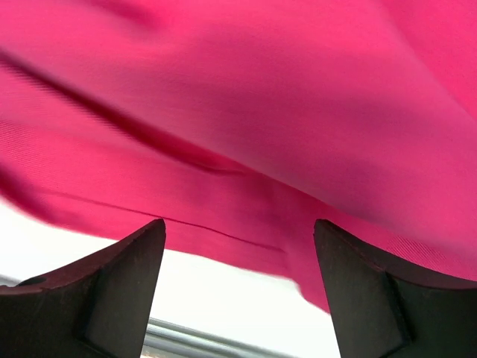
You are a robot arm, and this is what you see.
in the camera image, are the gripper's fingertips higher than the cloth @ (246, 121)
No
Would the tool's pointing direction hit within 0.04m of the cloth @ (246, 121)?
Yes
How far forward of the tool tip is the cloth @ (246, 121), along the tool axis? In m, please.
Approximately 0.052m
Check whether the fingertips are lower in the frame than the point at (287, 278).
No
